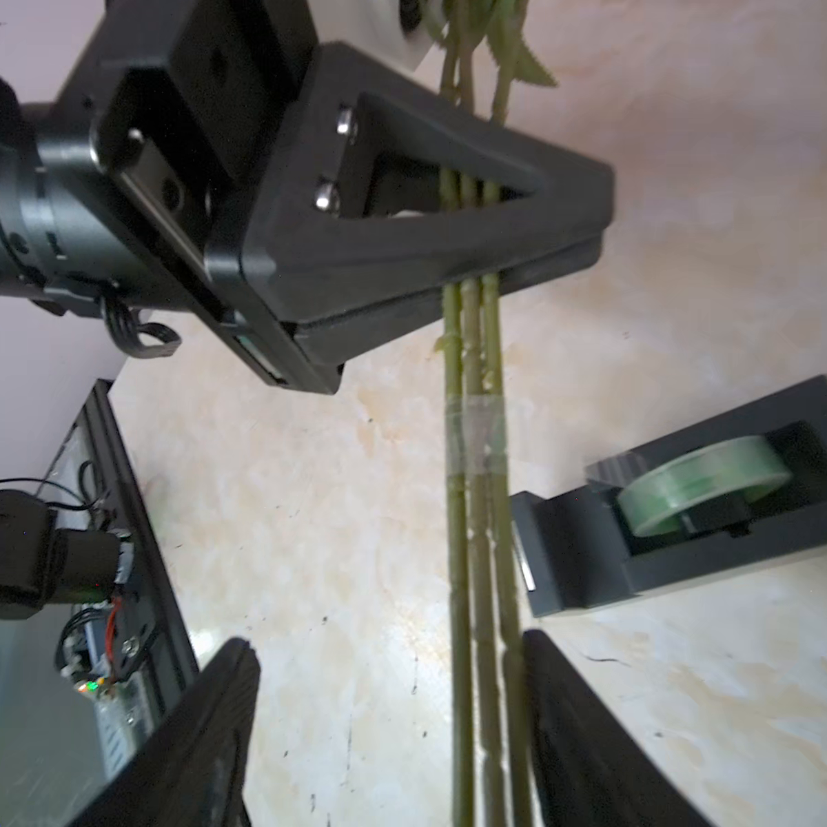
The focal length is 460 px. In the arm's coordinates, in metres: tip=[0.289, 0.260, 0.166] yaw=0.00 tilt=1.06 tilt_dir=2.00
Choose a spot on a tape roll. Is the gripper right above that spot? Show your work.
Tape roll: pixel (730, 466)
Going straight down, the gripper lands at: (591, 652)
Gap right in the picture ≈ 0.067 m
Gap up in the picture ≈ 0.050 m
Picture right, in the arm's axes = (cos(yaw), sin(yaw)) = (cos(0.00), sin(0.00)) = (1.000, 0.000)
Picture up, in the arm's axes = (-sin(yaw), cos(yaw)) = (0.000, 1.000)
Move = gap right · picture right + gap up · picture up = 0.067 · (1.000, 0.000) + 0.050 · (0.000, 1.000) = (0.067, 0.050) m
Target = tip + move = (0.289, 0.260) + (0.067, 0.050) = (0.356, 0.310) m
Distance to move = √(0.067² + 0.050²) = 0.084 m
Lined up (within 0.02 m)? 0.084 ≥ 0.02, so no
